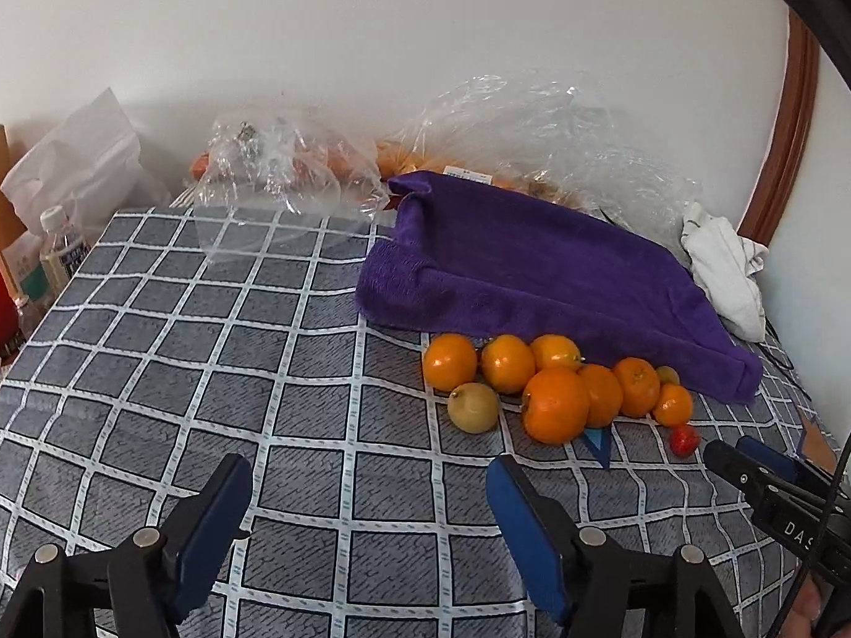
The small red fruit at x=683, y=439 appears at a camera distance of 189 mm.
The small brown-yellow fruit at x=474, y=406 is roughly 27 mm across.
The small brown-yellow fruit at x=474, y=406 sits 184 mm from the camera.
